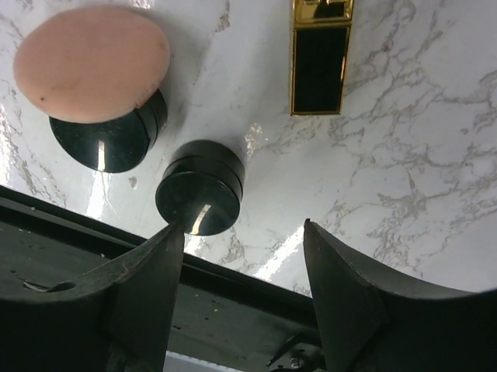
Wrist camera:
If the peach-topped round black compact near [93, 77] and the rectangular gold-and-black lipstick near [321, 67] were packed in a box in reverse order from how the photo shows them, which side would the peach-topped round black compact near [93, 77] be on, right or left? right
If you're looking at the rectangular gold-and-black lipstick near [321, 67] in the image and want to look at the peach-topped round black compact near [93, 77] next, which way do you shift your gaze, left or right? left
